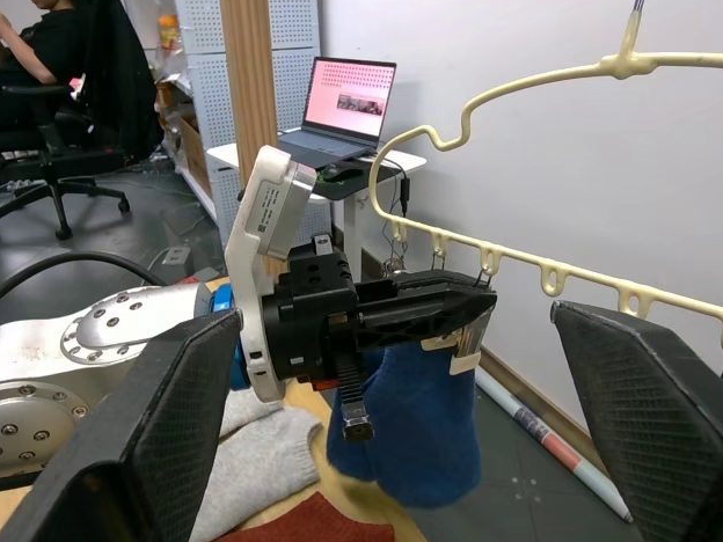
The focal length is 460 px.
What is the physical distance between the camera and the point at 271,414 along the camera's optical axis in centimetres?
42.1

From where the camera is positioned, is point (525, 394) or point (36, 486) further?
point (525, 394)

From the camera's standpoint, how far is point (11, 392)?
0.181 meters

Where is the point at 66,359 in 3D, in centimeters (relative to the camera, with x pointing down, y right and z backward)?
(3.8, -12.6, -19.2)

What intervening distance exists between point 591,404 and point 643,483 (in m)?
0.020

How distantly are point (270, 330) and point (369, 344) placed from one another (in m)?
0.045

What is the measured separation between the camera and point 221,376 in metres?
0.092

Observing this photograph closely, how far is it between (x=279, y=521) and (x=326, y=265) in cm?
23.3

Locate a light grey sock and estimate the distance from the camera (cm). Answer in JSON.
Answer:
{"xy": [256, 460], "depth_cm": 38.1}

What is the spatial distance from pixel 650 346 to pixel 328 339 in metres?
0.144

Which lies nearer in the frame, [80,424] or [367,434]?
[80,424]

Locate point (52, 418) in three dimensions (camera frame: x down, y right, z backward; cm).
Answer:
(6.2, -13.1, -18.9)

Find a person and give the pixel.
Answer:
(48, 53)

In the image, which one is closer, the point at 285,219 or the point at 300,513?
the point at 285,219

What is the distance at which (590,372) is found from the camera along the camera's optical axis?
0.092 metres

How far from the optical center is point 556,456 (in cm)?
109.8

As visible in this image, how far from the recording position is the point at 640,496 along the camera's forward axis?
2.90 inches

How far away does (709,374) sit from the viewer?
6.9 centimetres

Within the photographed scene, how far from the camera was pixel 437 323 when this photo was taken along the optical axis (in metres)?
0.210
